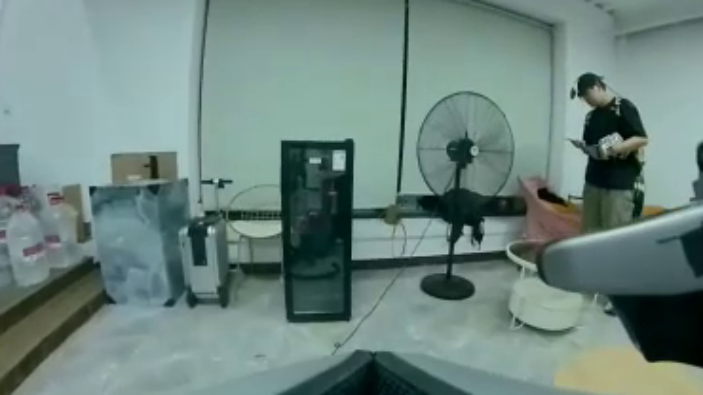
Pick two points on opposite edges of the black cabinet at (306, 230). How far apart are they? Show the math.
Actual size ≈ 37.9 cm
Endpoints: (282, 230), (350, 230)
Apparent size = 350 − 282 = 68 px
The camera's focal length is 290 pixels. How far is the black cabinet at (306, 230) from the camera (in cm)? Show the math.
Distance = focal length × actual size ÷ apparent size = 290 × 37.9 ÷ 68 = 161.6 cm
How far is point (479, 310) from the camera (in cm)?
179.5
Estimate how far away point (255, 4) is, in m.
2.096
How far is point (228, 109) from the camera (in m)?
2.233
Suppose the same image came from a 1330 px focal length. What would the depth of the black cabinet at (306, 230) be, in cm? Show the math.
Distance = focal length × actual size ÷ apparent size = 1330 × 37.9 ÷ 68 = 741.3 cm
